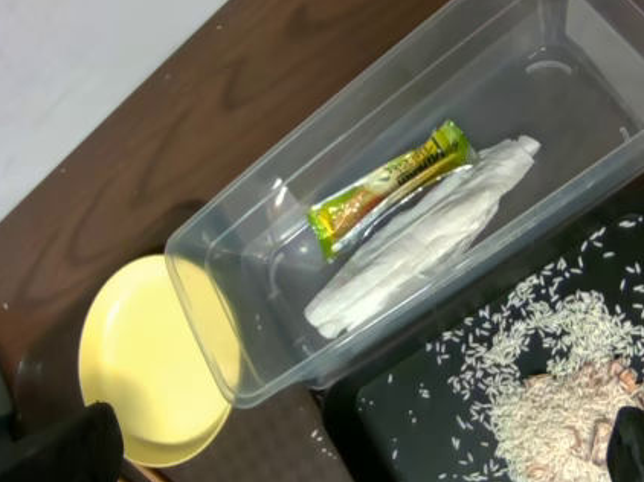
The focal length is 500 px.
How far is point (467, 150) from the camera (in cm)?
35.1
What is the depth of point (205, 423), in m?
0.431
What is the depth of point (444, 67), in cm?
34.9
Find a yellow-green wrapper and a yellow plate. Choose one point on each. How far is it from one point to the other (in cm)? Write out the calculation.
Yellow-green wrapper: pixel (446, 153), depth ≈ 35.3 cm
Yellow plate: pixel (144, 371), depth ≈ 46.3 cm
Gap in the image plane ≈ 31.8 cm
Depth gap = 46.3 - 35.3 = 11.0 cm
Straight-line distance = sqrt(gap in the image plane^2 + depth gap^2) = sqrt(31.8^2 + 11.0^2) = 33.6 cm
